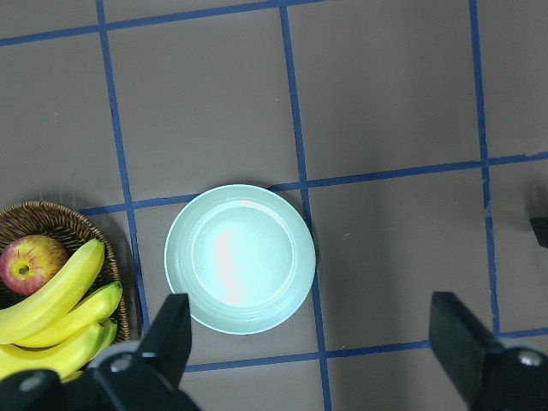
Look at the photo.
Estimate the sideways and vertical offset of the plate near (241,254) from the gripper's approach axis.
Left 2.9 in / down 4.1 in.
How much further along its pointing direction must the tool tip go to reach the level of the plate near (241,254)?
14.1 in.
